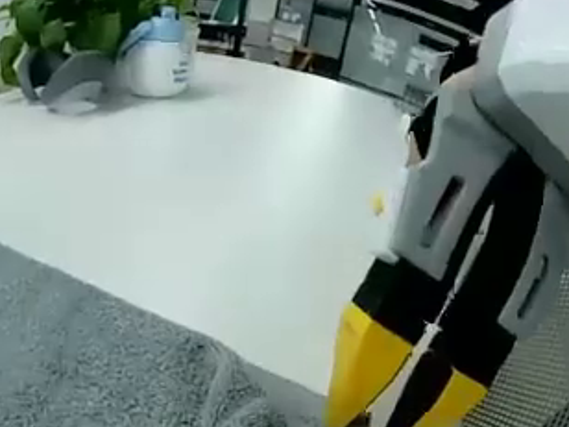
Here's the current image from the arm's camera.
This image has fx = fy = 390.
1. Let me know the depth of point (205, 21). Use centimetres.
Roughly 175.4 cm.
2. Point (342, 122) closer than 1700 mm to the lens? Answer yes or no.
Yes.
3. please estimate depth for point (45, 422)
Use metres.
Roughly 0.104 m.
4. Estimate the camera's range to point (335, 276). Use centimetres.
Roughly 24.8 cm.
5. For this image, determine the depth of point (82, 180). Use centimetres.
Roughly 28.9 cm.
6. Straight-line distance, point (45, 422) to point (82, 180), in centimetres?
Roughly 22.5 cm.
